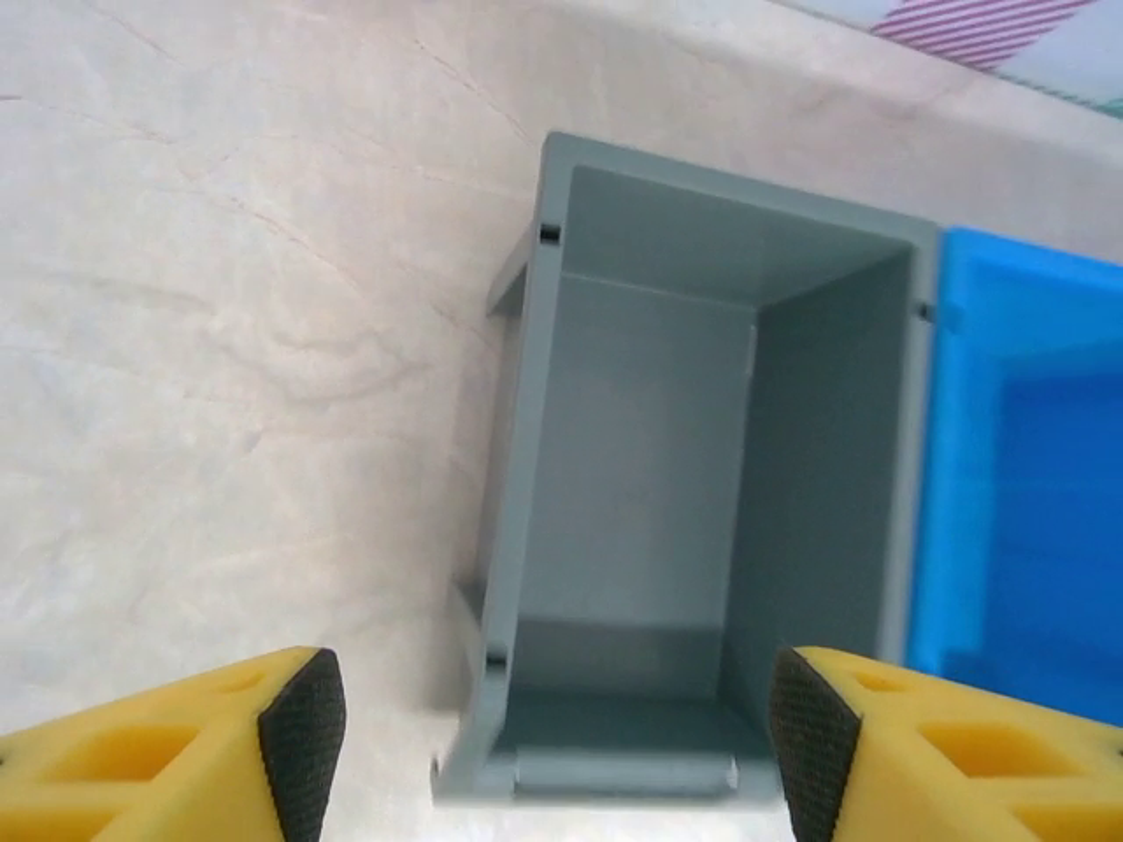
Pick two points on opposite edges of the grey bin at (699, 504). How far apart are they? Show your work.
Actual span ≈ 24.4 cm
Opposite edges: (658, 796), (732, 176)
Span in the image = √((732 - 658)² + (796 - 176)²) = 624 px
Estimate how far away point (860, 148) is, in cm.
38.7
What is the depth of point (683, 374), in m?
0.352
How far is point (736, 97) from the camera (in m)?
0.371
